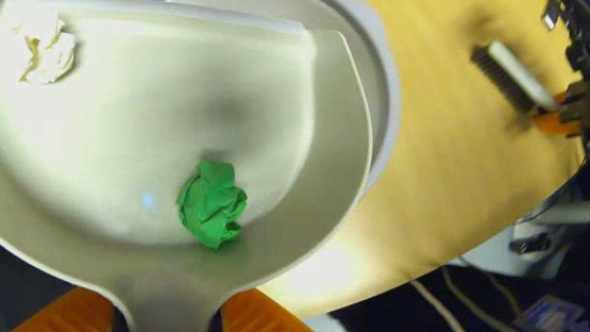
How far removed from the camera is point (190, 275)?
0.116 metres

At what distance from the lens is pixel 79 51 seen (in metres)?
0.121

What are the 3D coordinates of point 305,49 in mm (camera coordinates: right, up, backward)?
(9, 71, -179)

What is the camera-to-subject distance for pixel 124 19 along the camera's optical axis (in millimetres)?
130

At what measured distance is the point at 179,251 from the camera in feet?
0.430

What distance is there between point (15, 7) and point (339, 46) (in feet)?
0.539

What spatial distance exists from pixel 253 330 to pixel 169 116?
0.107 meters

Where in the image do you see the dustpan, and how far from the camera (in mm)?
[142,108], 137 mm

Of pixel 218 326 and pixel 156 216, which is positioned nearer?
pixel 218 326

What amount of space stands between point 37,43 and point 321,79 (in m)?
0.142

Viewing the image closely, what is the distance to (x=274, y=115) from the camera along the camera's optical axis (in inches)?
6.64

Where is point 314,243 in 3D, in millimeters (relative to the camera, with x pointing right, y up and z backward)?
(9, -34, -131)

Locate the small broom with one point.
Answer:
(506,76)

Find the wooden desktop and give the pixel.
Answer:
[440, 150]

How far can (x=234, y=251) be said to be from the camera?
13.6cm

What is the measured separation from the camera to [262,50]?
0.167 meters

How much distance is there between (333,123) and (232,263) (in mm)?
88

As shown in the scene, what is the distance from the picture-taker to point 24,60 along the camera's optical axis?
0.101 metres

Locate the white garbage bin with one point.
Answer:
(376, 54)

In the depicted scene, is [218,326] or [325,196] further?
[325,196]
